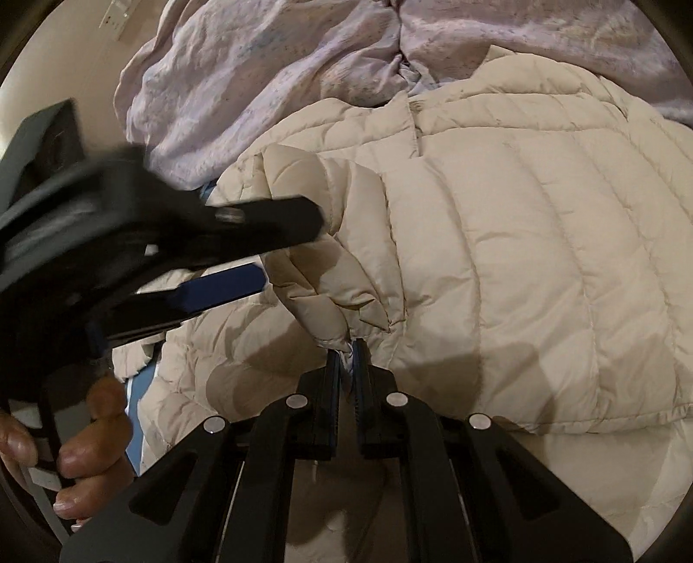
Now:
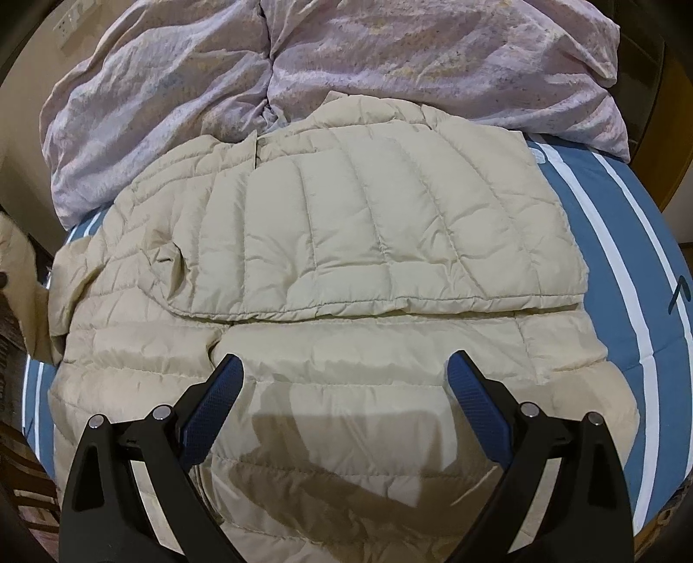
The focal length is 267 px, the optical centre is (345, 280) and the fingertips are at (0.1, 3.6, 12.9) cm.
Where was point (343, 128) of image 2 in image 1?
[523, 97]
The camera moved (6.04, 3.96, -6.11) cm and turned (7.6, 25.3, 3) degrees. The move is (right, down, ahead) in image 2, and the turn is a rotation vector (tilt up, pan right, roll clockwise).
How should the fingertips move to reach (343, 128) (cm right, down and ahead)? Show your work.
Match in image 1: (523, 97)
Lens distortion: too large to triangulate
Depth by eye ≈ 25.5 cm
Right of the camera ≈ -0.3 cm
Down from the camera ≈ -16.4 cm
Offset = (right, down, depth) - fingertips = (-0.3, -16.4, 25.5) - (0.1, 3.6, 12.9) = (-0.4, -20.0, 12.6) cm
Between the fingers? no
